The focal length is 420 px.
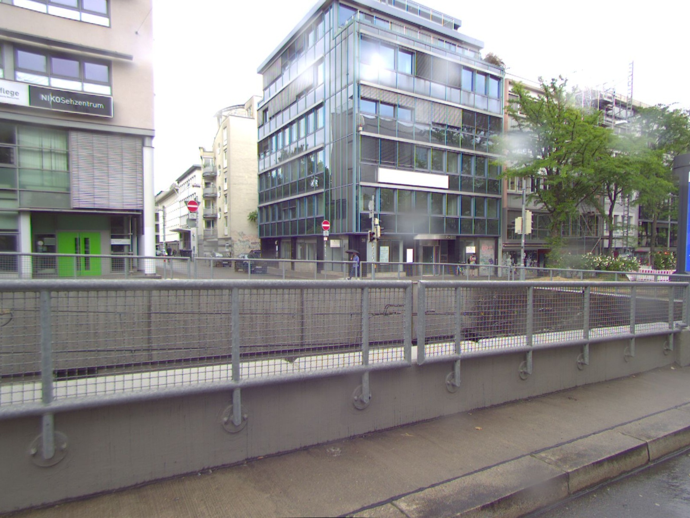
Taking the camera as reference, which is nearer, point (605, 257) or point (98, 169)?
point (98, 169)

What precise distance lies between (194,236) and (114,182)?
176 ft

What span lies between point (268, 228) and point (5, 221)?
23.2 m

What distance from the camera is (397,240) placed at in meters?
30.7

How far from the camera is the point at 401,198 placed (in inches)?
1200

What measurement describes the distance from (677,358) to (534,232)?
114ft

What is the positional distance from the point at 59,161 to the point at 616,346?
22.0m

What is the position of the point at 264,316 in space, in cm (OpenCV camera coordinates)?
(-215, 146, 1125)

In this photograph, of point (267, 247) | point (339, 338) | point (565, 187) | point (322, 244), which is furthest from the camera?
point (267, 247)

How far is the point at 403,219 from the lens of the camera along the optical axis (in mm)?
29710

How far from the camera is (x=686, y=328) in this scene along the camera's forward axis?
241 inches

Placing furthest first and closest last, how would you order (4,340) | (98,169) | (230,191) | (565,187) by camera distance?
(230,191) > (565,187) > (98,169) > (4,340)

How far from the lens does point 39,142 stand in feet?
61.3

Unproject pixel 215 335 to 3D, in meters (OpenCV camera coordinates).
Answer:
(-3.26, 1.84, 10.57)

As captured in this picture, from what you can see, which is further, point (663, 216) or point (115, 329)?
point (663, 216)

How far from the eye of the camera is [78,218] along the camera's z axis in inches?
806

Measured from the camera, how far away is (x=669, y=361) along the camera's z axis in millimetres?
6056

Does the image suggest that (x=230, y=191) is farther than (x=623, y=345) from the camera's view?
Yes

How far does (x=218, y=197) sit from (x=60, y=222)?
37027 millimetres

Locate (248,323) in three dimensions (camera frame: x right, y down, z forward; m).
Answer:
(-2.52, 1.63, 11.01)

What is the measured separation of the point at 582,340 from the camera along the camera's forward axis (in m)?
4.75

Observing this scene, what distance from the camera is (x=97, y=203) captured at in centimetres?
1961

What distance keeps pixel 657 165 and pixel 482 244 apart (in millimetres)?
18110
